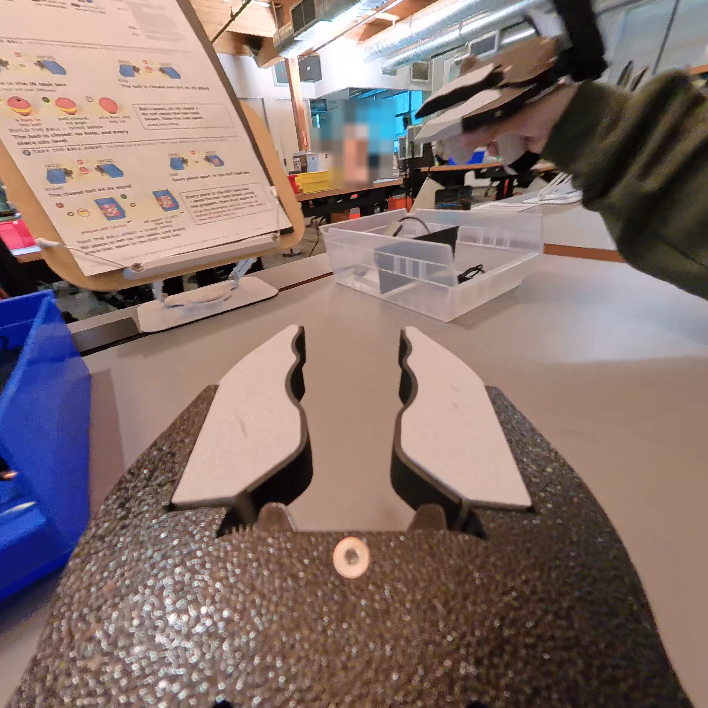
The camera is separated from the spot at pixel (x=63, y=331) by 0.313 m.
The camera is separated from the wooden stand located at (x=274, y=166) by 0.493 m.
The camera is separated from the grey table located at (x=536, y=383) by 0.276 m.
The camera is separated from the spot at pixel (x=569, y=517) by 0.058 m.
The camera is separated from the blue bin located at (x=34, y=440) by 0.163 m.
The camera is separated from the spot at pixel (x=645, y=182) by 0.277 m.
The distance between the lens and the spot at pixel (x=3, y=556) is 0.142 m.
